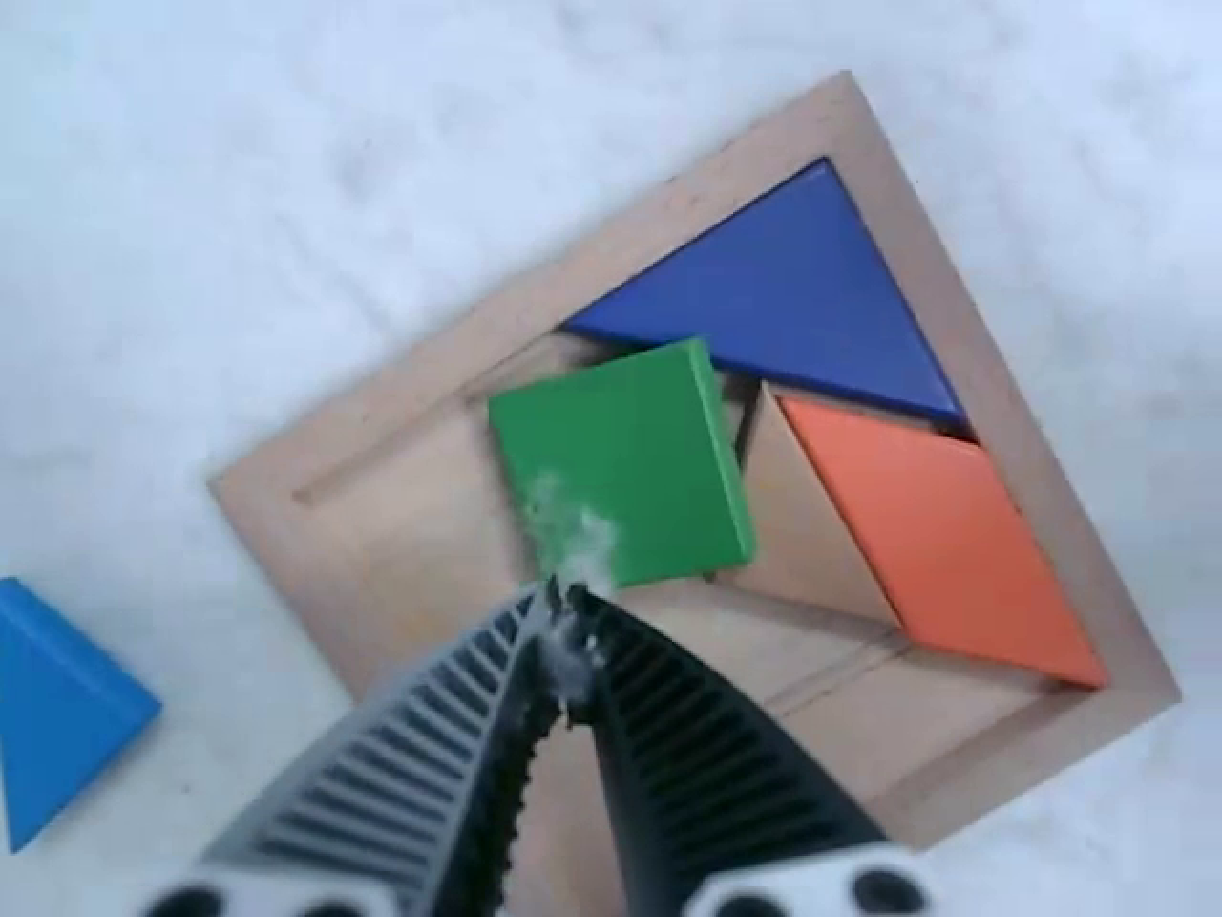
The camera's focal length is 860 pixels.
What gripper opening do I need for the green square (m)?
0.04 m
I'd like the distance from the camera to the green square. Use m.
0.14 m
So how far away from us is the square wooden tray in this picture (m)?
0.15 m
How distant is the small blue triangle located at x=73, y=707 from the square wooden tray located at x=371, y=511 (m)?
0.06 m
